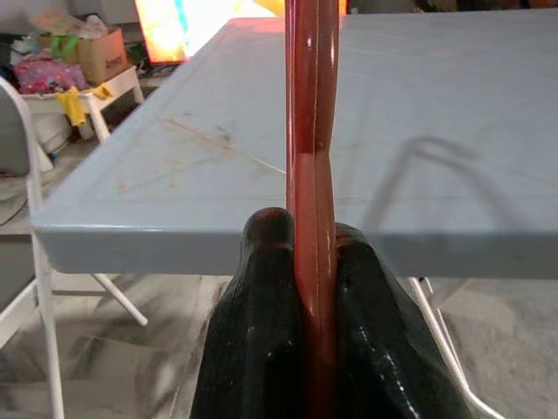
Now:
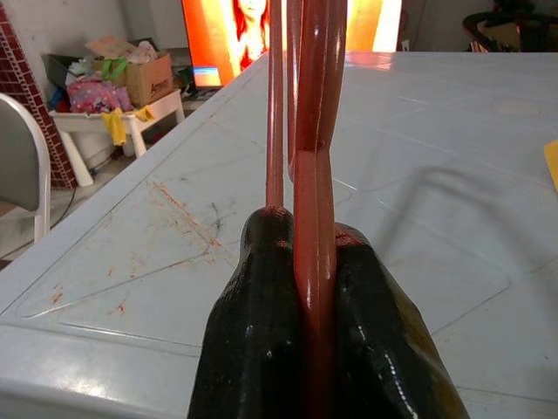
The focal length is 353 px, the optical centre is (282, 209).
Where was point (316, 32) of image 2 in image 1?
moved
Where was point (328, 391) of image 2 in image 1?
on the gripper
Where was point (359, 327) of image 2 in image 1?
on the gripper
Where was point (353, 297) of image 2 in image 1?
on the gripper
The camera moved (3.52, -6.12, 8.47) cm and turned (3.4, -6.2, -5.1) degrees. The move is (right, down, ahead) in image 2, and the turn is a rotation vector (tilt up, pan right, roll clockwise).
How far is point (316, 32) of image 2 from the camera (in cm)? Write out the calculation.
In image 1: it moved, so can't triangulate
Depth by eye ≈ 7.2 cm
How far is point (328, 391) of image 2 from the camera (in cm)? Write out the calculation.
In image 1: it moves with the camera, so can't triangulate
Depth by eye ≈ 6.2 cm
